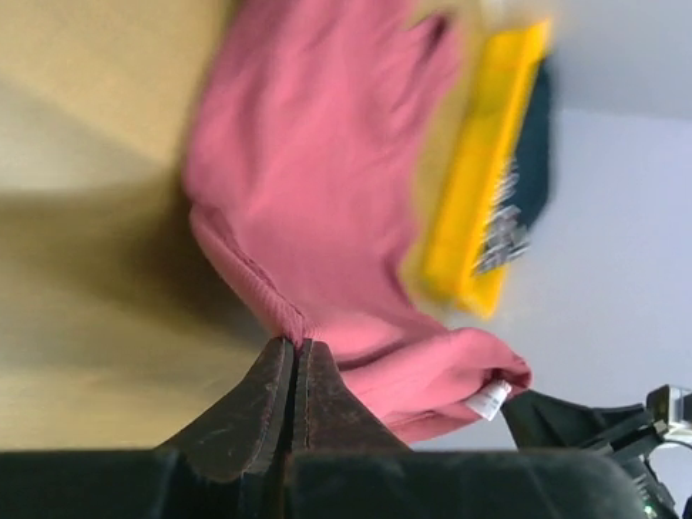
Q1. which one is more distant the spot at pixel [612, 211] or the spot at pixel [662, 418]
Reply in plain English.
A1. Looking at the spot at pixel [612, 211] and the spot at pixel [662, 418], the one further back is the spot at pixel [612, 211].

Q2. Tell me which of the spot at pixel [93, 117] and the spot at pixel [658, 312] sits nearer to the lens. Reply in plain English.
A2. Of the spot at pixel [93, 117] and the spot at pixel [658, 312], the shallower in depth is the spot at pixel [93, 117].

Q3. So which is further, the spot at pixel [349, 437] or the spot at pixel [143, 323]? Reply in plain English.
A3. Of the pair the spot at pixel [349, 437] and the spot at pixel [143, 323], the one farther out is the spot at pixel [143, 323].

